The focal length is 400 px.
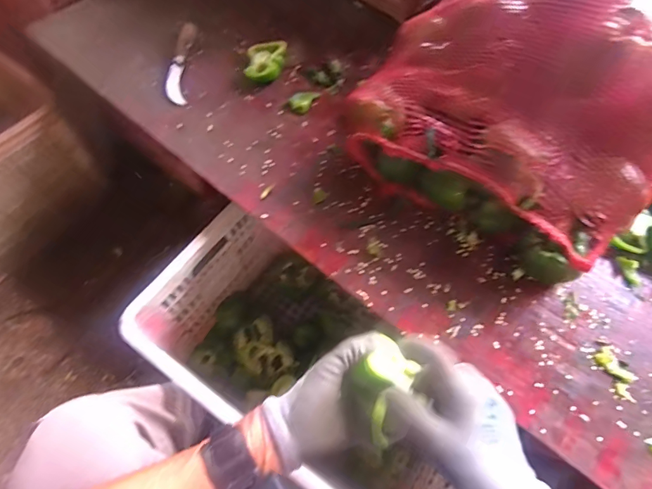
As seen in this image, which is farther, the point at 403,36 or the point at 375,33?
the point at 375,33

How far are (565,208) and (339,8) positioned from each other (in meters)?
0.640

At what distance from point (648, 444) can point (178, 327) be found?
2.316 feet

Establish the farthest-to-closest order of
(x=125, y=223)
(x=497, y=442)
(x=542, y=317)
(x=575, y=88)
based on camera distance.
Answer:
(x=125, y=223), (x=542, y=317), (x=575, y=88), (x=497, y=442)

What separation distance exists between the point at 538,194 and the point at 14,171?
1.035 m

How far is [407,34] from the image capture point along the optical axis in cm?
55.2

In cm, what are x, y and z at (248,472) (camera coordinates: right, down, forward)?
(-6.3, 18.4, 32.0)

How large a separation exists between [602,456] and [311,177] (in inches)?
20.42

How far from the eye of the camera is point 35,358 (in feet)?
2.868

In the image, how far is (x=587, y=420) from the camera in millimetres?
481

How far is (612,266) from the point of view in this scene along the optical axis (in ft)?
1.951

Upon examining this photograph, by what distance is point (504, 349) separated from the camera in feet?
1.677

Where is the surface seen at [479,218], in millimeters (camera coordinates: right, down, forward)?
(214, -37, 554)

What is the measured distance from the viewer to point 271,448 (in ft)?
1.105

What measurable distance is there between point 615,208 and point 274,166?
1.531 feet

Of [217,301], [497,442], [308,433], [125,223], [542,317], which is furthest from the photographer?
[125,223]

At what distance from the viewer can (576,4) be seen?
0.449 meters

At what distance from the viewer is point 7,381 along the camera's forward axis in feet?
2.829

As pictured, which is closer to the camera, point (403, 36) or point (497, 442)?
point (497, 442)

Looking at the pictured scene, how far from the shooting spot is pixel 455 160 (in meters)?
0.496

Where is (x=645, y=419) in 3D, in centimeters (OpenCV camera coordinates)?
(38.9, 21.2, 48.2)

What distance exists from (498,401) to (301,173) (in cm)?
42.7

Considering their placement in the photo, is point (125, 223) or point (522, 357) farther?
point (125, 223)
